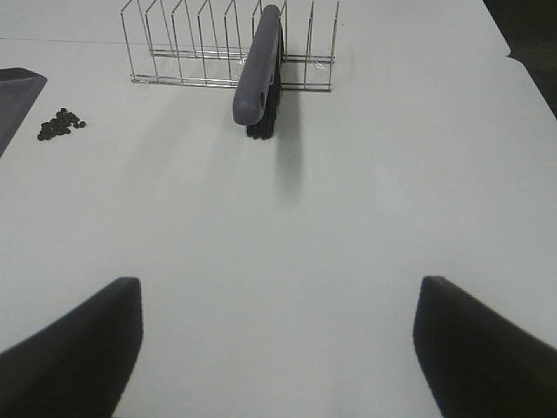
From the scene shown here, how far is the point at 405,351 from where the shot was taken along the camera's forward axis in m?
0.369

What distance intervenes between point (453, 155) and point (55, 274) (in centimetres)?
46.1

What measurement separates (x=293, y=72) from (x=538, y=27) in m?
2.136

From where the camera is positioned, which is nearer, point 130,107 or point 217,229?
point 217,229

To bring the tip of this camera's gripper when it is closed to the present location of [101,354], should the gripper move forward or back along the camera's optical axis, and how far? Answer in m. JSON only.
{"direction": "back", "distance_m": 0.026}

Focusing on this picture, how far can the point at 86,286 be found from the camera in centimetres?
41.4

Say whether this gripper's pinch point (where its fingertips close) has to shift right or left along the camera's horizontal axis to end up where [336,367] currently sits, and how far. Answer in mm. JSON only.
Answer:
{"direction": "right", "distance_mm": 47}

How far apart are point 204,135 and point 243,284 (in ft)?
0.768

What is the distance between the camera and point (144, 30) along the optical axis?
728 mm

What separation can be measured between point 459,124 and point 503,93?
0.344 ft

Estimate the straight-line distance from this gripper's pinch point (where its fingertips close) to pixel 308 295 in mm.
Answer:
293

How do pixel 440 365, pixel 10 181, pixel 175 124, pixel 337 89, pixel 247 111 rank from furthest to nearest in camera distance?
pixel 337 89 → pixel 175 124 → pixel 10 181 → pixel 247 111 → pixel 440 365

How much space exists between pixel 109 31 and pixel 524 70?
0.680 meters

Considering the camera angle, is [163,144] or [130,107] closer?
[163,144]

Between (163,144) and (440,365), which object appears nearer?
(440,365)

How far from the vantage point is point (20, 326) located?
387 mm

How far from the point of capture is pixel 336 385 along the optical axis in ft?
1.150

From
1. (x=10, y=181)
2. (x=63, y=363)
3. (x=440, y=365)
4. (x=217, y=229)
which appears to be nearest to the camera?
(x=63, y=363)

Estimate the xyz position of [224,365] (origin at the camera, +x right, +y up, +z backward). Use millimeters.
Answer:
(-45, -142, -362)

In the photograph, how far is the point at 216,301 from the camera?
40.1 centimetres

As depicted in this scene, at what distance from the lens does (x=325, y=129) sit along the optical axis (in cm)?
57.5

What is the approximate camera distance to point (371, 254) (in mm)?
435

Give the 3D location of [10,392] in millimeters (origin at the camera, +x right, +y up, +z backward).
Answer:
(-40, -30, -66)

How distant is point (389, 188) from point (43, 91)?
508mm

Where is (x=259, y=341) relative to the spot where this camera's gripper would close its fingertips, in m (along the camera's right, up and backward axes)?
(-0.017, -0.096, -0.254)

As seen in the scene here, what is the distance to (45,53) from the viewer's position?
2.335 ft

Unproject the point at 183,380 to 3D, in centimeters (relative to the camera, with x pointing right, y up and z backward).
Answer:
(-7.7, -15.0, -35.4)
